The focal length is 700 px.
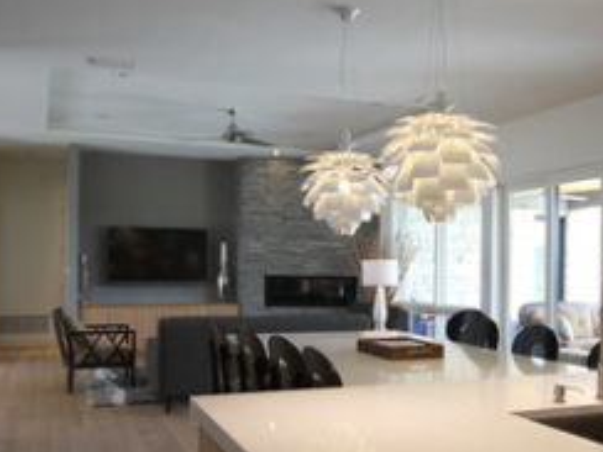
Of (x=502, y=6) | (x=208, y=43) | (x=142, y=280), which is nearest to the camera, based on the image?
(x=502, y=6)

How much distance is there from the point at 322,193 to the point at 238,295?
19.3ft

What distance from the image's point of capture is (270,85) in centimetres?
594

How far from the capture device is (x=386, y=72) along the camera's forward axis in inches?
212

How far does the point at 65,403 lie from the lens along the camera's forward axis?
6524 millimetres

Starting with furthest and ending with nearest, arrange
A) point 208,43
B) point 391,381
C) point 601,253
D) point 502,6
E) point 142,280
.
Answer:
1. point 142,280
2. point 601,253
3. point 208,43
4. point 502,6
5. point 391,381

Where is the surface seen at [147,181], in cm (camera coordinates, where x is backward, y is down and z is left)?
(-1025, -62, 218)

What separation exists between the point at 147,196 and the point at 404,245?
3831 millimetres

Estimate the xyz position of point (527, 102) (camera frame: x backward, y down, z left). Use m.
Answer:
(-6.21, -1.11, -2.05)

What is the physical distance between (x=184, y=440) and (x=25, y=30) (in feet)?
9.94

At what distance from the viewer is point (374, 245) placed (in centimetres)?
973

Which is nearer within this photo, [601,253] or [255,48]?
[255,48]

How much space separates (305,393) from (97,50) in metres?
3.71

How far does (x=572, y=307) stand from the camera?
6.10 meters

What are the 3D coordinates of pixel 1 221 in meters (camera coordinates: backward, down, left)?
(-10.66, -0.05, 4.39)

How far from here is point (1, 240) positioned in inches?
419

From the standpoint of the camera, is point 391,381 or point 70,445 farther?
point 70,445

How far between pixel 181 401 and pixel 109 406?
0.63 meters

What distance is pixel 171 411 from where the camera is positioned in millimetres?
6159

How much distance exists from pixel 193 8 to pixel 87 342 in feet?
13.0

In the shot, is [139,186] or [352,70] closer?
[352,70]

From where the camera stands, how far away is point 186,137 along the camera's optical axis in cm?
922

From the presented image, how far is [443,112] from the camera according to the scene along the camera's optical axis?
3.38m
